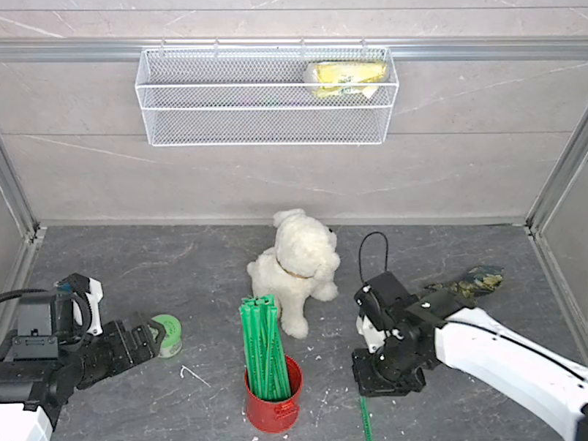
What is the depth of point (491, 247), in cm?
119.1
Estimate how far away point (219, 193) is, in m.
1.215
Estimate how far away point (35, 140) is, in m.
1.101
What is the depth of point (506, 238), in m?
1.212
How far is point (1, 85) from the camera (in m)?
1.009
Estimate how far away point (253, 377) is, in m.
0.870
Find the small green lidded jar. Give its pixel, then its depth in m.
(172, 338), 0.991 m
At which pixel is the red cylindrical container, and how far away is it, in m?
(272, 416), 0.853 m
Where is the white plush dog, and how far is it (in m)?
(300, 267), 0.945 m
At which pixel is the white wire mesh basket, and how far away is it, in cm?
(338, 96), 90.9 cm
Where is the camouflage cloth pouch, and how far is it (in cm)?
(480, 281), 107.3 cm
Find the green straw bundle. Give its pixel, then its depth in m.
(269, 374), 0.863 m
